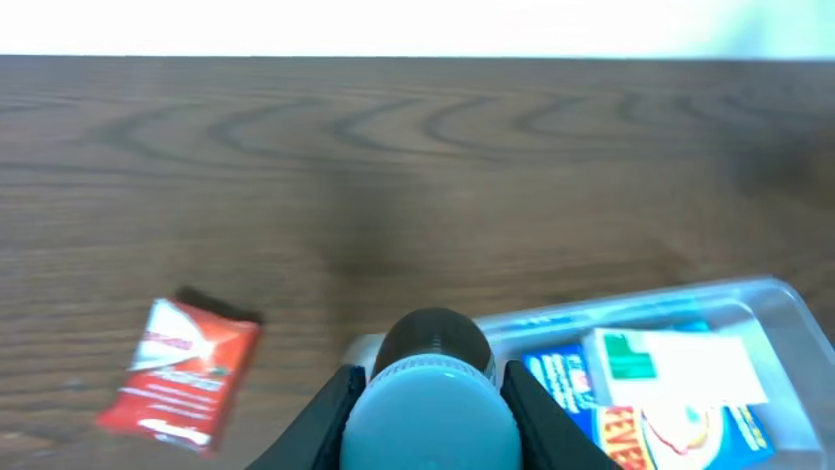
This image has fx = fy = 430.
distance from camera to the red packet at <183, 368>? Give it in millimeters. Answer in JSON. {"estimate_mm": 266}
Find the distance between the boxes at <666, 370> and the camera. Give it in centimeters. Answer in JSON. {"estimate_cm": 29.4}
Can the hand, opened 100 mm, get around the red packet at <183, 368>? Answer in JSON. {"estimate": true}
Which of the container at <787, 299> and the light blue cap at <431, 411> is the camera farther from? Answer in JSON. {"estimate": "container"}
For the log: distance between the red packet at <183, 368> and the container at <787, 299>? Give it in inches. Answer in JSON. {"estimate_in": 16.0}
